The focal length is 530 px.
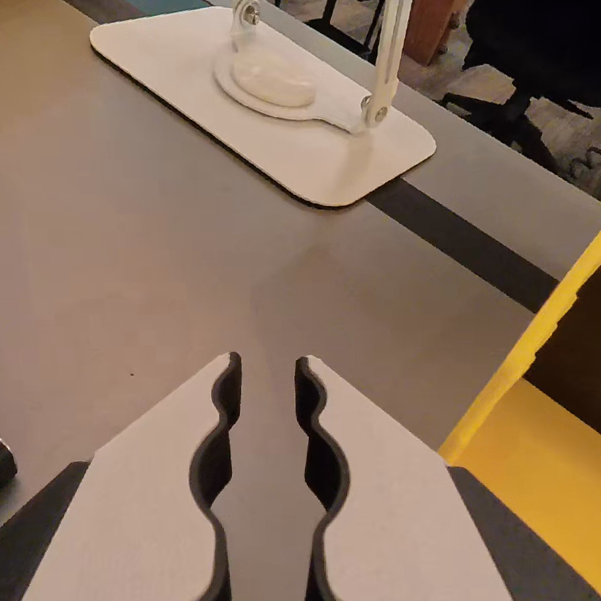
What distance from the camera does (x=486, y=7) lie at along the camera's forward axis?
182.8 centimetres

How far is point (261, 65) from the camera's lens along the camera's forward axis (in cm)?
43.6

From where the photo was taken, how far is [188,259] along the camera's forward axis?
0.924ft

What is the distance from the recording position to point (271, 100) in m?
0.405

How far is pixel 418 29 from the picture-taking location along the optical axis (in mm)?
2660

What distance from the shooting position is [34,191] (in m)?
0.285

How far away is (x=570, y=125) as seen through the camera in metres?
2.757

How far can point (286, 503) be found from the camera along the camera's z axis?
198mm

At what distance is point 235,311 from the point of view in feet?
0.868
